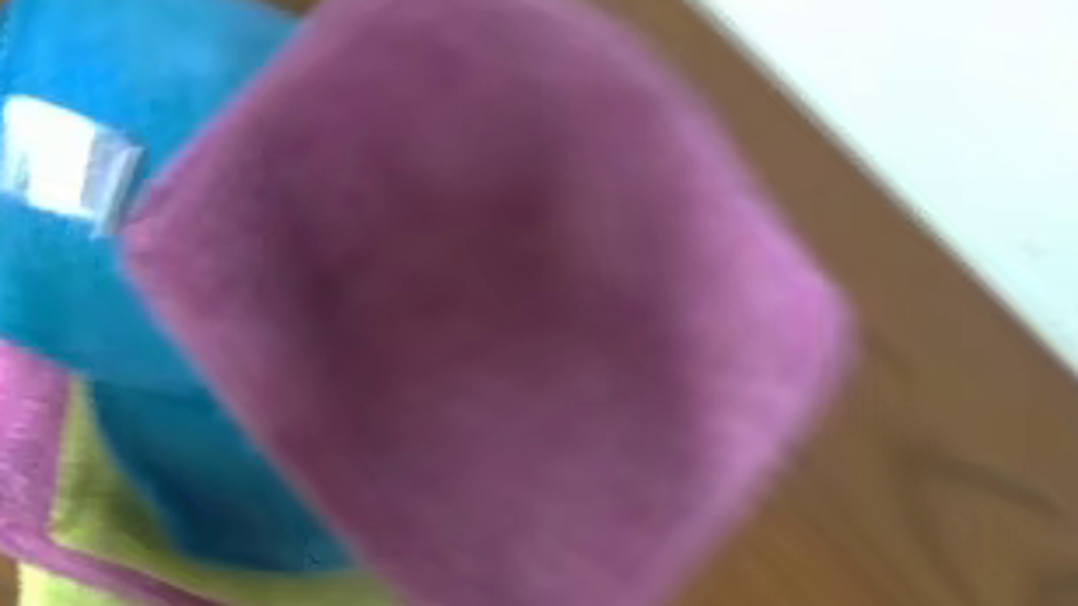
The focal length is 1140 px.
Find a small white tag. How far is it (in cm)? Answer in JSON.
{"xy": [68, 159], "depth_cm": 24.8}
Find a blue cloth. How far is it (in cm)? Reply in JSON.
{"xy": [120, 36], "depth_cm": 25.7}
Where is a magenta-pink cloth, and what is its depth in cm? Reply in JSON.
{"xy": [5, 488], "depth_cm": 26.0}
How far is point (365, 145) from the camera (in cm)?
23.1
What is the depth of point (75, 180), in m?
0.25
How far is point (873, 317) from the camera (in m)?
0.46
